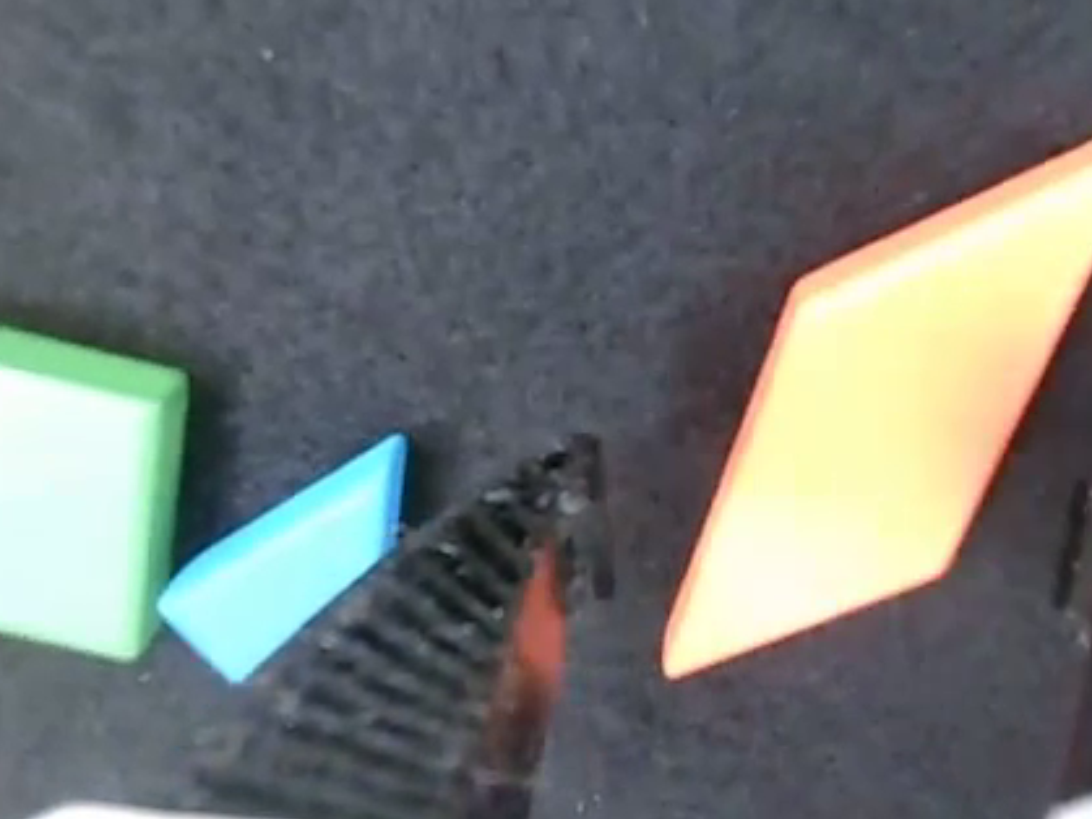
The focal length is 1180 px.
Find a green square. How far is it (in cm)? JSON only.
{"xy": [9, 476], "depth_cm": 12.8}
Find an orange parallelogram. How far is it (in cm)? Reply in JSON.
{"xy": [908, 395], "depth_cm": 12.6}
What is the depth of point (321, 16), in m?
0.116
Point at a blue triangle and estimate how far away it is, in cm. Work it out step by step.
Pixel: (293, 554)
Opposite edges: (191, 642), (408, 451)
Span in the image = √((408 − 191)² + (642 − 451)²) = 289 px
True span ≈ 3.4 cm
Depth = focal length × true span ÷ span in the image = 1180 × 3.4 ÷ 289 = 13.9 cm
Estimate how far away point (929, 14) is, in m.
0.114
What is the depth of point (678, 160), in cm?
12.1
